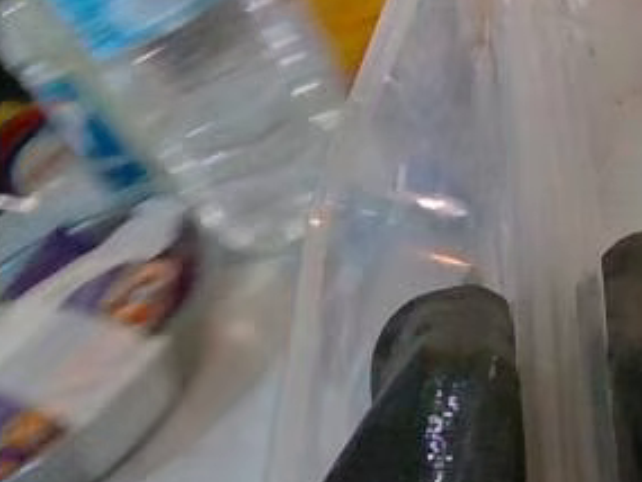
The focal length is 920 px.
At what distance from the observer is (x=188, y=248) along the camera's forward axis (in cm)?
34.6

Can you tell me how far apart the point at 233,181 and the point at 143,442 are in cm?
9.7

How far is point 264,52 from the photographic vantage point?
0.317 metres

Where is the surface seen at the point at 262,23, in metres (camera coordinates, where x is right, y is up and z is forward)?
(-0.018, 0.071, 0.310)

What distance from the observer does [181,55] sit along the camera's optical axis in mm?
316

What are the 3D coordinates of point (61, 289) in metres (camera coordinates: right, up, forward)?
(-0.096, -0.018, 0.365)

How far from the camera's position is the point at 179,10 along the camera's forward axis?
30.5 cm

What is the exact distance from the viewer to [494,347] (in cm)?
7.3

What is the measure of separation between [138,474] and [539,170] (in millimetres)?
235

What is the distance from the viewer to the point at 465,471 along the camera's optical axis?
6.1 centimetres

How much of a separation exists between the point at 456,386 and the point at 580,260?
3.1 centimetres

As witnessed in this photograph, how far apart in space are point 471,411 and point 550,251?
34 millimetres

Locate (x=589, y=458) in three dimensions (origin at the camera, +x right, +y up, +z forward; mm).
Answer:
(22, -18, 74)

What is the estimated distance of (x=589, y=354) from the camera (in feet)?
0.276

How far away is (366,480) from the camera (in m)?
0.063

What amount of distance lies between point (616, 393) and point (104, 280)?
0.299 metres

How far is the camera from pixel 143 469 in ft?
1.015

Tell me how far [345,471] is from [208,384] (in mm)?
265
